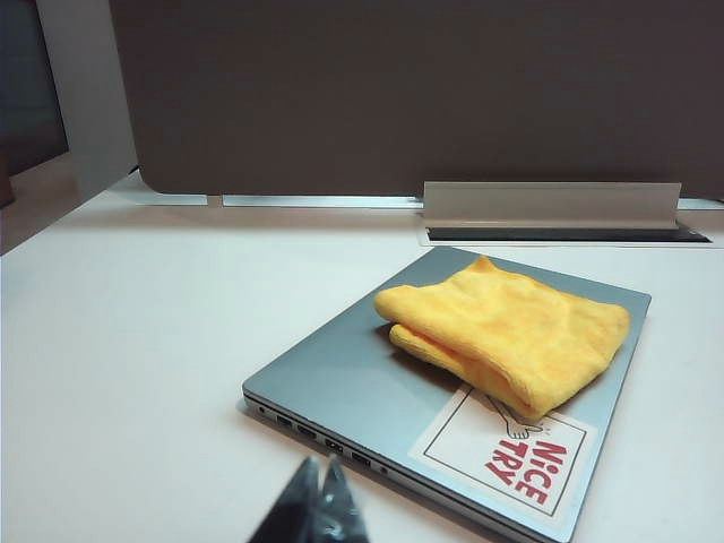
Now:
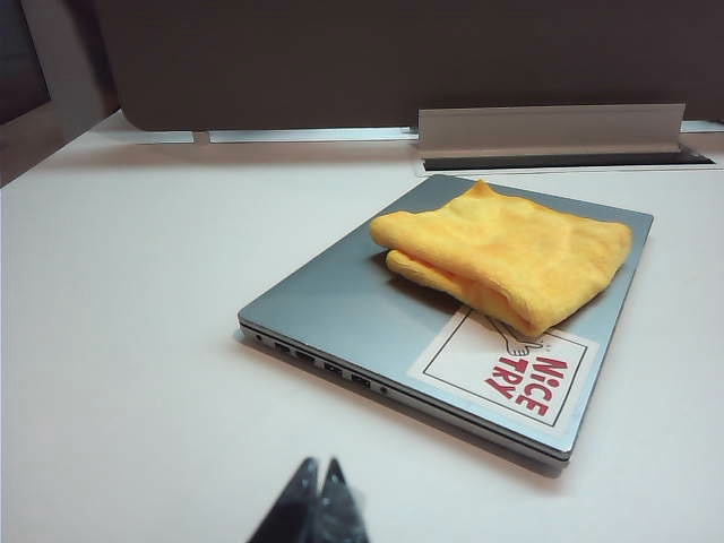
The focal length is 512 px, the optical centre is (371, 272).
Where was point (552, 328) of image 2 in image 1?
[552, 411]
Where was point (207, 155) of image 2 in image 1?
[219, 218]
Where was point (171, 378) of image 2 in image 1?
[172, 449]
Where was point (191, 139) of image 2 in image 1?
[205, 202]
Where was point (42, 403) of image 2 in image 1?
[44, 470]
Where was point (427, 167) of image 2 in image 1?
[431, 237]
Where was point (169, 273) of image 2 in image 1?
[176, 338]
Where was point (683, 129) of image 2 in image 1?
[680, 206]
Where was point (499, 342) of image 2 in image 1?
[499, 423]
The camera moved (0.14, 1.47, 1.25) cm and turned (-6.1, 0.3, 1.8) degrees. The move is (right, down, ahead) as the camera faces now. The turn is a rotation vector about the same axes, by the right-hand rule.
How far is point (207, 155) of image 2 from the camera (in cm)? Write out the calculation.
In image 1: (219, 218)
Lens distortion: small
Without the rotation = (219, 218) rotated by (6.1, -0.3, -1.8) degrees = (211, 167)
Parallax in y = 167 - 155 = 12 px
Pixels from centre = 167 - 272 = -105 px
Depth = (focal length × move down - pixels from centre × move ahead) / parallax = (512 × 1.47 - (-105) × 1.25) / 12 = (752.64 - (-131.25)) / 12 = 883.89 / 12 = 73.7 cm
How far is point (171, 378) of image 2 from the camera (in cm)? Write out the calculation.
In image 1: (172, 449)
Lens distortion: small
Without the rotation = (172, 449) rotated by (6.1, -0.3, -1.8) degrees = (180, 396)
Parallax in y = 396 - 378 = 18 px
Pixels from centre = 396 - 272 = 124 px
Depth = (focal length × move down - pixels from centre × move ahead) / parallax = (512 × 1.47 - 124 × 1.25) / 18 = (752.64 - 155) / 18 = 597.64 / 18 = 33.2 cm
